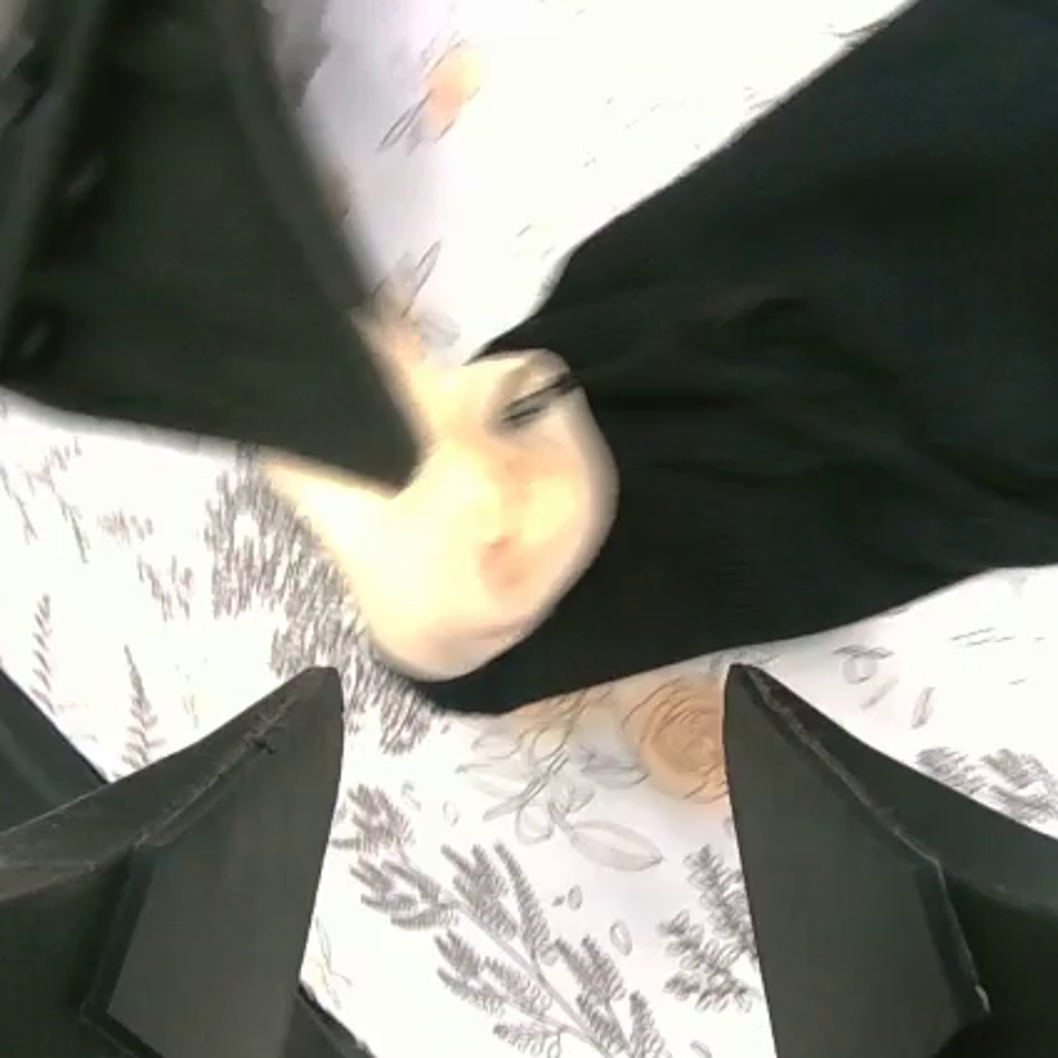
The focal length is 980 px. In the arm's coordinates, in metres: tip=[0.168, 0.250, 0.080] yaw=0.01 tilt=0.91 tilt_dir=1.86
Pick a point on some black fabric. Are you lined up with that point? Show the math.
Black fabric: pixel (892, 357)
Where the gripper would land if lowered vertically: (635, 654)
Error right in the picture ≈ 0.051 m
Error up in the picture ≈ 0.058 m
Picture right, in the arm's axes = (cos(yaw), sin(yaw)) = (cos(0.01), sin(0.01)) = (1.000, 0.010)
Picture up, in the arm's axes = (-sin(yaw), cos(yaw)) = (-0.010, 1.000)
Move = error right · picture right + error up · picture up = 0.051 · (1.000, 0.010) + 0.058 · (-0.010, 1.000) = (0.050, 0.059) m
Target = tip + move = (0.168, 0.250) + (0.050, 0.059) = (0.218, 0.309) m
Distance to move = √(0.050² + 0.059²) = 0.077 m
Lined up (within 0.02 m)? 0.077 ≥ 0.02, so no
